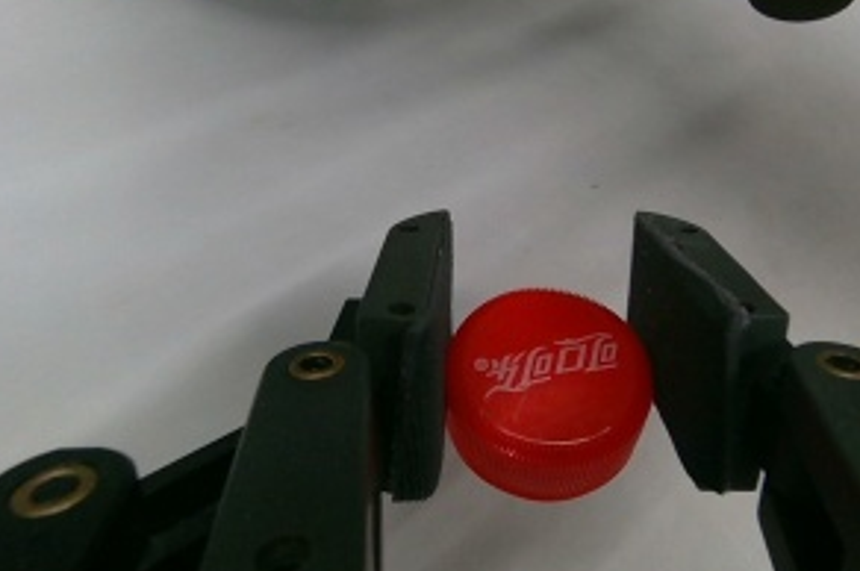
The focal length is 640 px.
A grasp on the round red plastic bottle cap requires a jaw opening of about 0.029 metres.
